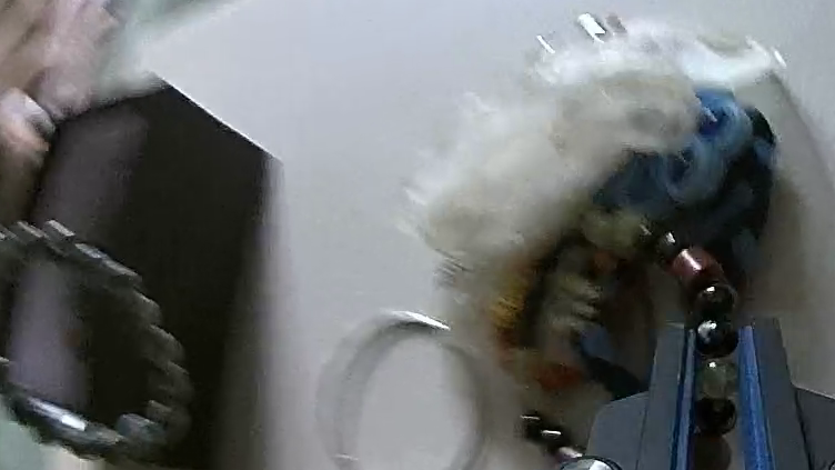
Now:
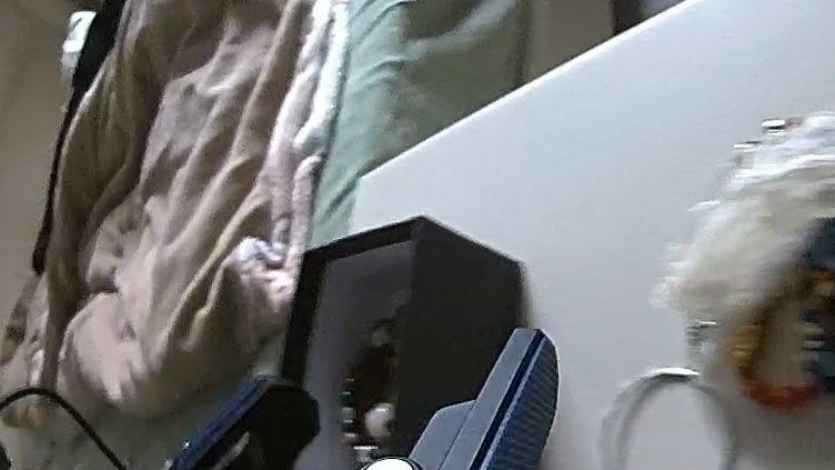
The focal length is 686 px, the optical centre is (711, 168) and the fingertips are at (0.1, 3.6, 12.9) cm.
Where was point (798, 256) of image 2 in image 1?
[590, 194]
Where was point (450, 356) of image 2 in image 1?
[167, 263]
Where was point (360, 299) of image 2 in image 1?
[90, 181]
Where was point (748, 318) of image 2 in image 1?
[514, 266]
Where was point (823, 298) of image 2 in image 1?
[611, 255]
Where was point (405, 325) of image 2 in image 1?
[119, 219]
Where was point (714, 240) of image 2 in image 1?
[483, 156]
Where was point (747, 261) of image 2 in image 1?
[522, 191]
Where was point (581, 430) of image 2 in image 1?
[303, 378]
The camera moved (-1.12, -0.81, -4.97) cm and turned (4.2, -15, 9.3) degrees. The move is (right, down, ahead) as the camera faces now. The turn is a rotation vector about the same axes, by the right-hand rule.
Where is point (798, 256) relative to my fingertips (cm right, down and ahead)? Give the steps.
Match in image 1: (590, 194)
Lens distortion: too large to triangulate
Depth ≈ 19.7 cm
Right of the camera = (x − centre x) × depth / focal length = (798 − 711) × 19.7 / 686 = 2.5 cm
Down from the camera = (y − centre y) × depth / focal length = (256 − 168) × 19.7 / 686 = 2.5 cm
Offset = (right, down, depth) − fingertips = (2.5, 2.5, 19.7) − (0.1, 3.6, 12.9) = (2.4, -1.1, 6.8) cm
Between the fingers? no
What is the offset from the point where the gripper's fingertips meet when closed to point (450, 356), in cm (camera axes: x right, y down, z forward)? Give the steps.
Match in image 1: (167, 263)
Lens distortion: too large to triangulate
Depth ≈ 24.2 cm
Right of the camera ≈ -10.0 cm
Down from the camera ≈ 7.2 cm
Offset = (right, down, depth) − fingertips = (-10.0, 7.2, 24.2) − (0.1, 3.6, 12.9) = (-10.1, 3.6, 11.3) cm
Between the fingers? no
